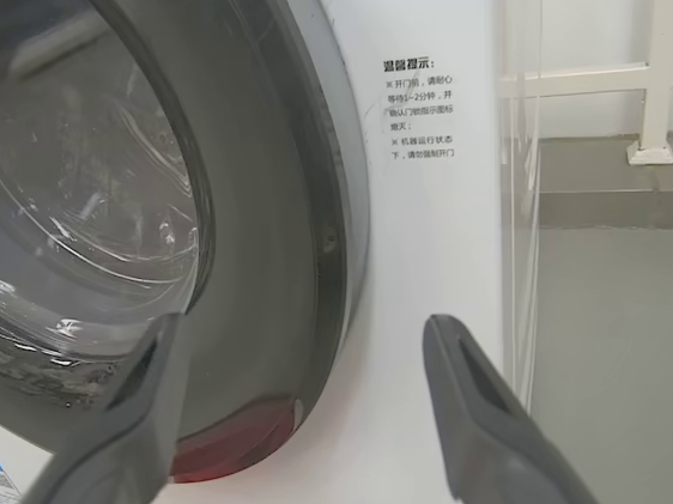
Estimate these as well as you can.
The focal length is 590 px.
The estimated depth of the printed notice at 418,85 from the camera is twenty-five centimetres.
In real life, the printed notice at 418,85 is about four centimetres long.
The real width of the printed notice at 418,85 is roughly three centimetres.
